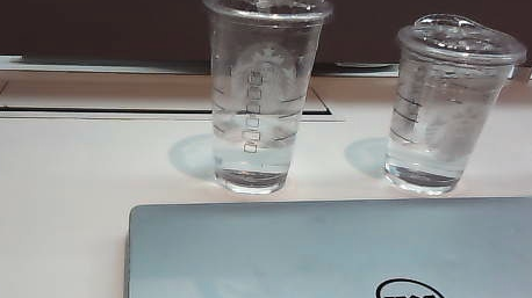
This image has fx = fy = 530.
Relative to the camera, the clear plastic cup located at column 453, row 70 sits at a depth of 15.6in.
